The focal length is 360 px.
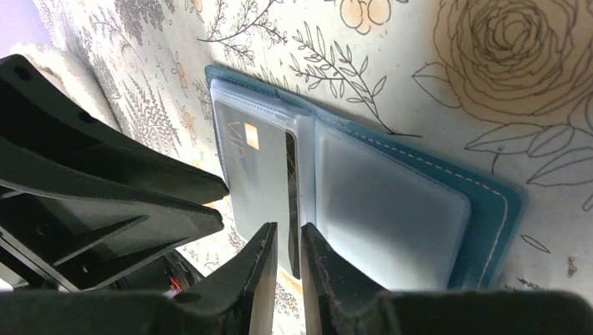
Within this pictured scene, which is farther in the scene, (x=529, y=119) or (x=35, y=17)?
(x=35, y=17)

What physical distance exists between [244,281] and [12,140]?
0.502 feet

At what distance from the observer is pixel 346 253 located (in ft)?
0.48

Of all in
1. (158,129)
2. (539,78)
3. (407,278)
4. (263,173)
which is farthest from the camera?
(158,129)

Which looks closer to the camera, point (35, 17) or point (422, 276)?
point (422, 276)

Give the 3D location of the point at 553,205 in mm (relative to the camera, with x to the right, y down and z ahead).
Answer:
(62, 9, 88)

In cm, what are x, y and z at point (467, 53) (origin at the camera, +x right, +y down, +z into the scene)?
(4.2, -2.8, 9.0)

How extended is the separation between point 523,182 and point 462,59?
0.04 metres

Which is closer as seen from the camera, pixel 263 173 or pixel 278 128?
pixel 278 128

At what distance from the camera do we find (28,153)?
0.485ft

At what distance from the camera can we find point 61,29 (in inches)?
19.57

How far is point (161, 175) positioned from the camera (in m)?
0.19

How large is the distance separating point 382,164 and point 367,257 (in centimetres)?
4.1

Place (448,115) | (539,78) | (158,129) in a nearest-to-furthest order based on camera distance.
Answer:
(539,78) → (448,115) → (158,129)

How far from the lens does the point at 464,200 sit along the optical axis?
0.328ft

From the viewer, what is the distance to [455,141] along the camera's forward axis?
10.2 centimetres

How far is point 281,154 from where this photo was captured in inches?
5.86

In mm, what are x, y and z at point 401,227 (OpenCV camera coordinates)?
(35, 20, 120)

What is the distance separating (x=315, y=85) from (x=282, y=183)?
0.04m

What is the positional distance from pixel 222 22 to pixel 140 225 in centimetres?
10.3

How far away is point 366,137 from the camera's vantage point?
124 mm

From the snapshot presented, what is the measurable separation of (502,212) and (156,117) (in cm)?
28.1

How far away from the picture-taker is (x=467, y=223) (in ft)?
0.34
